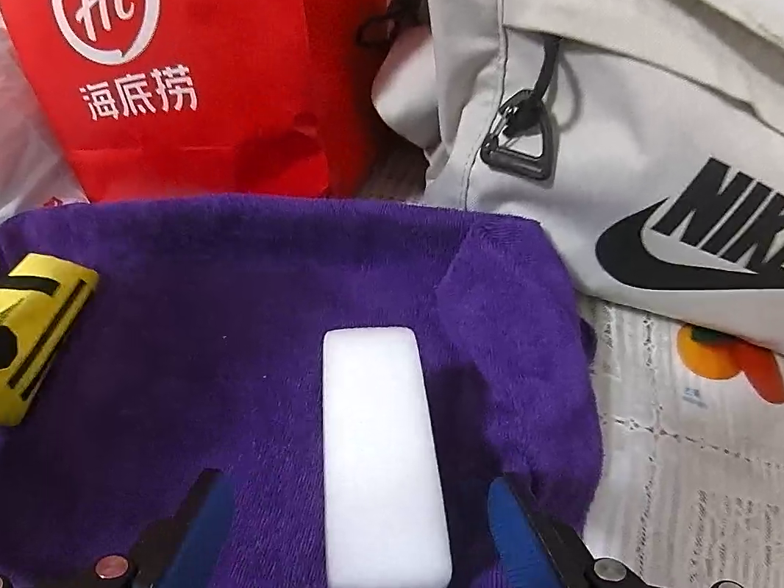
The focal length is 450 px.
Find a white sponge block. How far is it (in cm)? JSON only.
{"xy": [382, 471], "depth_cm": 11.4}
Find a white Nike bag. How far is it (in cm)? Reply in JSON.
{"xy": [683, 154], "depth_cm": 13.3}
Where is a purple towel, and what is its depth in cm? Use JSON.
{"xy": [242, 316], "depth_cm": 21.4}
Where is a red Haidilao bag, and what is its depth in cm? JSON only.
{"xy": [198, 44], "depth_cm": 17.0}
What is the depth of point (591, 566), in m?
0.069
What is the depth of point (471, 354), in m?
0.171
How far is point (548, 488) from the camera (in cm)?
13.3
